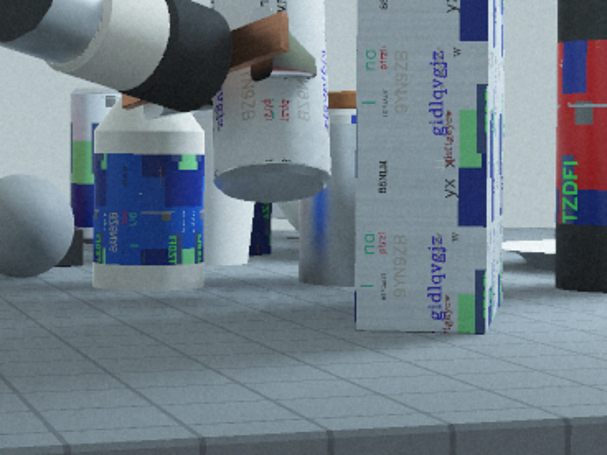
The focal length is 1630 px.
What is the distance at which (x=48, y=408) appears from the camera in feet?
1.764

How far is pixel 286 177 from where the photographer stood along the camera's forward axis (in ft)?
2.954

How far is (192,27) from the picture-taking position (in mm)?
851

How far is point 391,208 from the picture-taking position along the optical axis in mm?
754

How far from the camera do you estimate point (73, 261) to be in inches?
45.21

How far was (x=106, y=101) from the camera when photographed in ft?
4.598

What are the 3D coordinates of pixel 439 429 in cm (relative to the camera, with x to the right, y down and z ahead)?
(4.2, 6.3, 50.7)

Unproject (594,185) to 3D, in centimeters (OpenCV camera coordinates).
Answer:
(17.3, -2.5, 96.4)

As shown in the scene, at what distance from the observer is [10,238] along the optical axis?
101.9cm

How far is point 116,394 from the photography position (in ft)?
1.858

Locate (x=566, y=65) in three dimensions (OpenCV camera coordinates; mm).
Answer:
(159, -98, 977)

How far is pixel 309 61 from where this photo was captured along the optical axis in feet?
2.957
